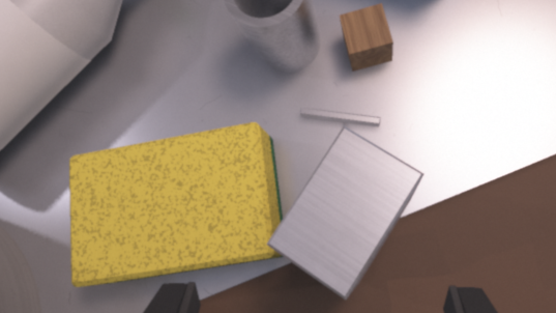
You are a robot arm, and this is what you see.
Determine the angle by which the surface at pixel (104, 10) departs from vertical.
2 deg.
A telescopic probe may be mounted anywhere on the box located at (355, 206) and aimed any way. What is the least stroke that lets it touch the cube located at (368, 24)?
47 millimetres.
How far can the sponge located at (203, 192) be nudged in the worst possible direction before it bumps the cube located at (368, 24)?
50 millimetres.
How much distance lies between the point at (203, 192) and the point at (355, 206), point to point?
80 millimetres.
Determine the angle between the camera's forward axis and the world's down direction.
18 deg.
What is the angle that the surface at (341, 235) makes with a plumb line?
90 deg.
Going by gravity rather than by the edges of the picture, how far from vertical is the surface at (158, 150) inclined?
90 deg.
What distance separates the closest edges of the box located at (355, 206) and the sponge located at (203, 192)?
9 millimetres.
